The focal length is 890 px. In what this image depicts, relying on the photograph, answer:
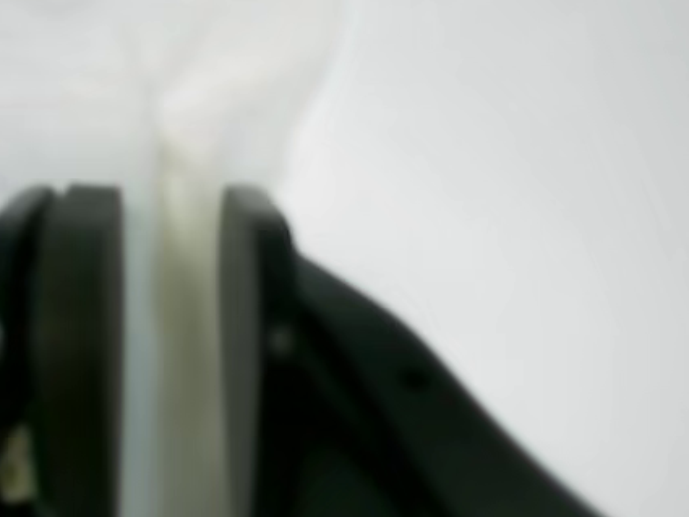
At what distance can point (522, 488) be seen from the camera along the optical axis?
0.074 metres

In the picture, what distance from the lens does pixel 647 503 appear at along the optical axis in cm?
16.9

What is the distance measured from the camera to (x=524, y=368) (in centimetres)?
16.8

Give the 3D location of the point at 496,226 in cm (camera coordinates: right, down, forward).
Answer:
(2.6, -0.6, 16.9)

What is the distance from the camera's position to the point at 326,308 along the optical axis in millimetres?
98

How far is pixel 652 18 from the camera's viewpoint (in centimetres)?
17.6

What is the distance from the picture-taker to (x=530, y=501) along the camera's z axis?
72mm

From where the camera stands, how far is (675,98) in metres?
0.175

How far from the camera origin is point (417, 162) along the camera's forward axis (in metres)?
0.169

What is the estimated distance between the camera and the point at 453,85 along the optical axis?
17.1cm

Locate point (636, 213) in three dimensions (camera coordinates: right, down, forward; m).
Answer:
(0.050, -0.008, 0.173)

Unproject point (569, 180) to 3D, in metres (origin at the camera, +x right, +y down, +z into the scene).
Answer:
(0.039, -0.014, 0.172)
